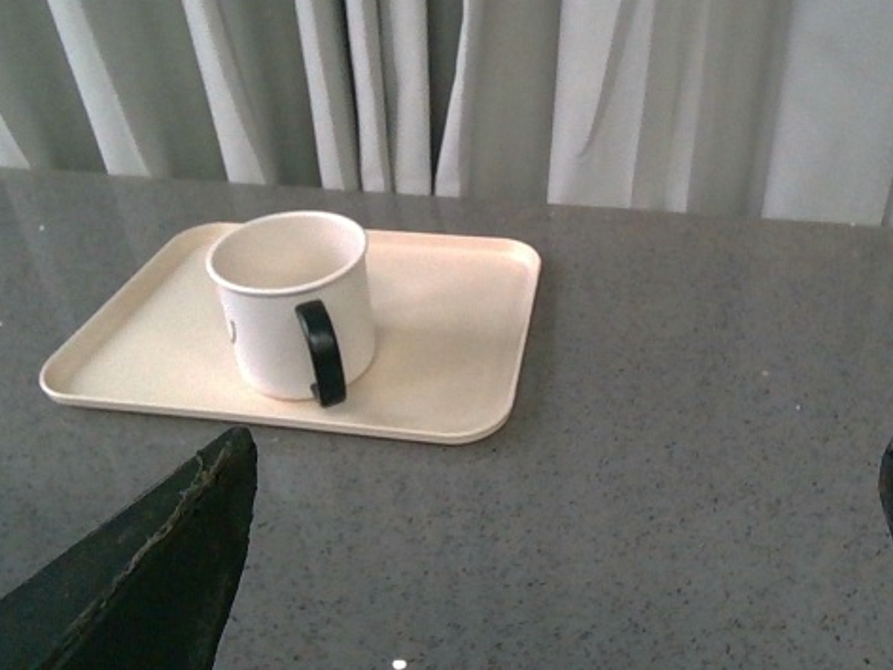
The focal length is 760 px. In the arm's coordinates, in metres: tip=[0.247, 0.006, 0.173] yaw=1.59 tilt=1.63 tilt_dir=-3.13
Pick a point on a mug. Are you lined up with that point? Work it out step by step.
Mug: pixel (299, 326)
Spot straight below the gripper: below the image
Offset right in the image ≈ -0.129 m
Offset up in the image ≈ 0.292 m
Image right, in the arm's axes = (cos(yaw), sin(yaw)) = (cos(1.59), sin(1.59)) = (-0.019, 1.000)
Image up, in the arm's axes = (-sin(yaw), cos(yaw)) = (-1.000, -0.019)
Move = offset right × image right + offset up × image up = -0.129 × (-0.019, 1.000) + 0.292 × (-1.000, -0.019) = (-0.290, -0.135) m
Target = tip + move = (0.247, 0.006) + (-0.290, -0.135) = (-0.043, -0.129) m
Length of the move = √((-0.290)² + (-0.135)²) = 0.320 m
Lined up (within 0.02 m)? 0.320 ≥ 0.02, so no
